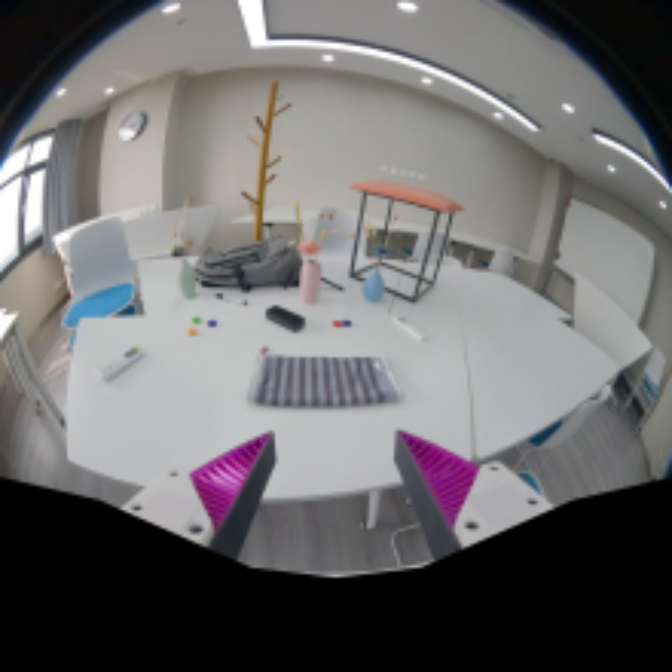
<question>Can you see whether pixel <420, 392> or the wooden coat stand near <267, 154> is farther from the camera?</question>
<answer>wooden coat stand near <267, 154></answer>
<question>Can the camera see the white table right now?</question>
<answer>Yes.</answer>
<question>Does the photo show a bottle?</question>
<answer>Yes.</answer>
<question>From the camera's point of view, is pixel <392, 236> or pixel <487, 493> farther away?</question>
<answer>pixel <392, 236></answer>
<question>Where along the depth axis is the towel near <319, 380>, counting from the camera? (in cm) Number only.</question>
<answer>65.4</answer>
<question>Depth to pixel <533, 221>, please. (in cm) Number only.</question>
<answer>325.2</answer>
